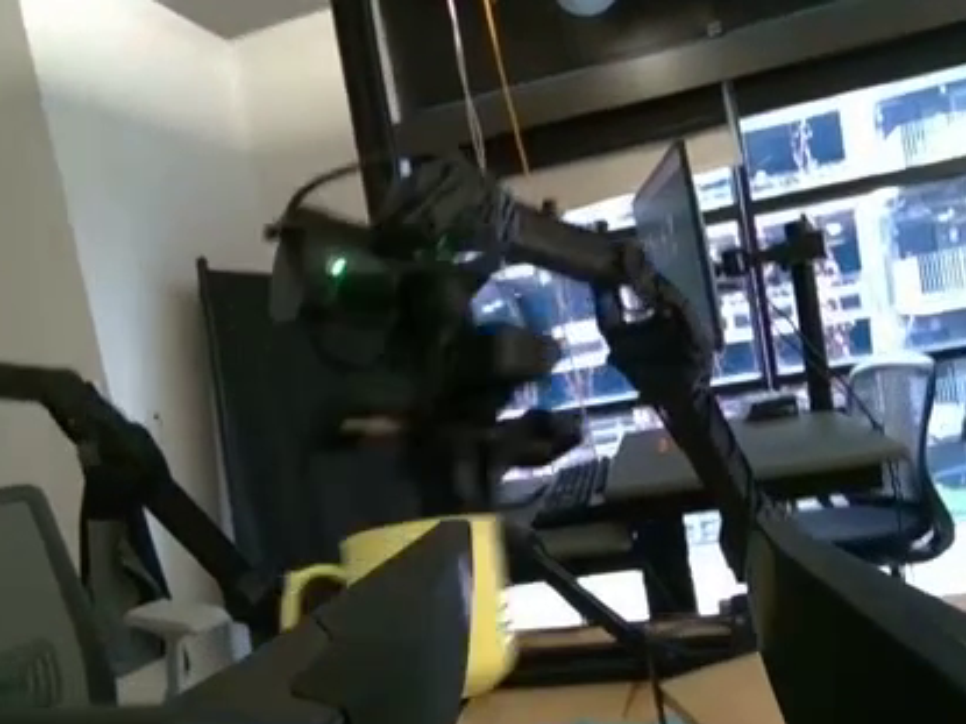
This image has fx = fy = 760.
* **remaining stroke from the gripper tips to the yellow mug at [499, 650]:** 20 cm
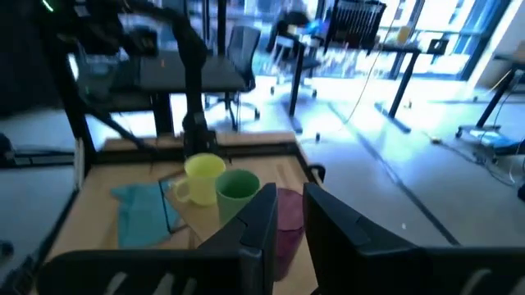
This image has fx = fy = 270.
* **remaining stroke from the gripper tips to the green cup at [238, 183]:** 39 cm
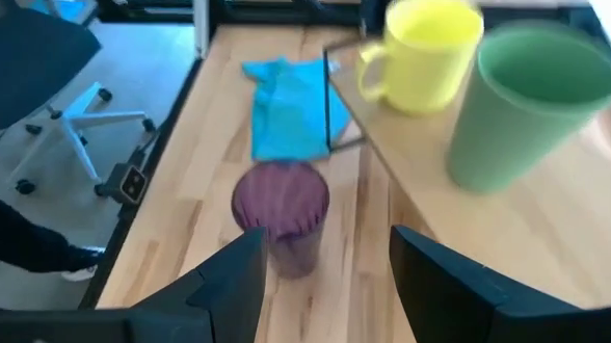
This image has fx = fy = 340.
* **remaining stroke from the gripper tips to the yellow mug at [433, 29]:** 29 cm
